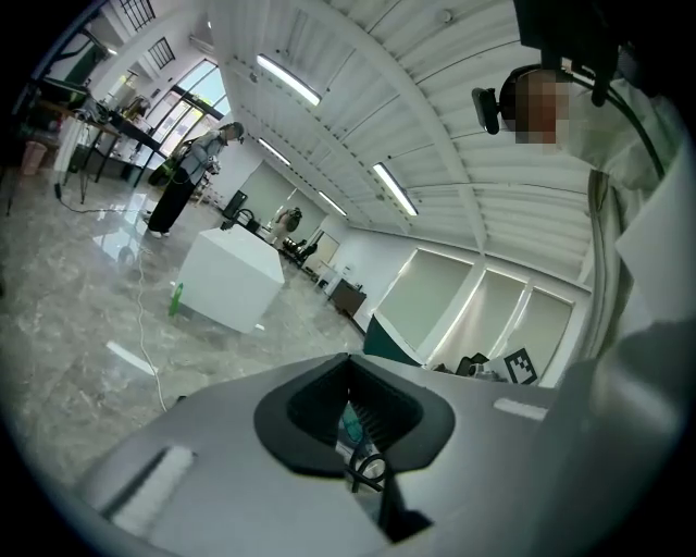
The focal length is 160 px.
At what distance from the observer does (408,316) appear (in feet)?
10.377

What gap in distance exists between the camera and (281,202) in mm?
4700

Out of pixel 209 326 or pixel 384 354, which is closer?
pixel 209 326

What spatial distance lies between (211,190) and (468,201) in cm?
640.0

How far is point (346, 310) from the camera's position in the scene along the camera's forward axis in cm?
401.6

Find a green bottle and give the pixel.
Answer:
(175, 298)

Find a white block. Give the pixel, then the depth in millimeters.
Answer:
[233,282], 1044 millimeters

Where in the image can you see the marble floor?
(65, 337)

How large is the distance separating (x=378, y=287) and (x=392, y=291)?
1.172ft

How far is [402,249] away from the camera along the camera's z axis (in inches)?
155.06

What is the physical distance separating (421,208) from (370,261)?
1969 millimetres

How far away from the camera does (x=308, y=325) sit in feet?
7.161

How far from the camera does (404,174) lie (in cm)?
242.7

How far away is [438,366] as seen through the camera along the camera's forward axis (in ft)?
7.107

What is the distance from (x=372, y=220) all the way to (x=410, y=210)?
2.110 m

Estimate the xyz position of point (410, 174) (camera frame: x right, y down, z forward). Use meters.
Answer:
(1.036, -1.657, 2.327)

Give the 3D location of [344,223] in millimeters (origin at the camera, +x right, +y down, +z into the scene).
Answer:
(-77, -1604, 4844)

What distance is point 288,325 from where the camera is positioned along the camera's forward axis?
1825 mm

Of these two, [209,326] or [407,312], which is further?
[407,312]

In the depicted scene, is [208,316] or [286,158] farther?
[286,158]
